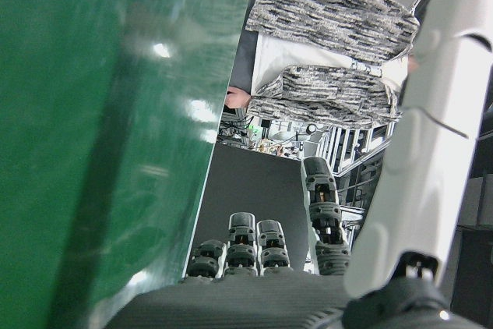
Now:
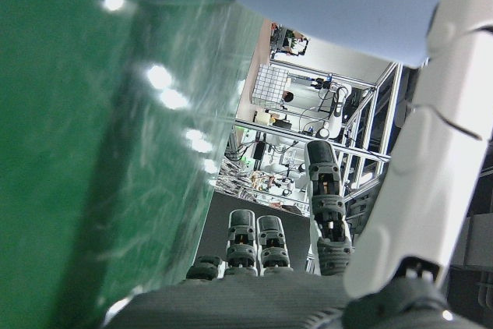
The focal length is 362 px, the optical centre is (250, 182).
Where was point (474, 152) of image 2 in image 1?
moved
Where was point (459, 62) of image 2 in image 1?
moved
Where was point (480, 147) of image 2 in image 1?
moved
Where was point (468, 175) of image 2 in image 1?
moved
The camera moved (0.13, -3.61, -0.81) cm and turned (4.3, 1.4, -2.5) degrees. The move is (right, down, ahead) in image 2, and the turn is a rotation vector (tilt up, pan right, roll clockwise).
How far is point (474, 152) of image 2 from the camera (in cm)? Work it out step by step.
In image 1: it moved, so can't triangulate
Estimated depth ≈ 6.8 cm
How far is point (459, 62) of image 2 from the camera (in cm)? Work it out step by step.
In image 1: it moved, so can't triangulate
Estimated depth ≈ 6.8 cm
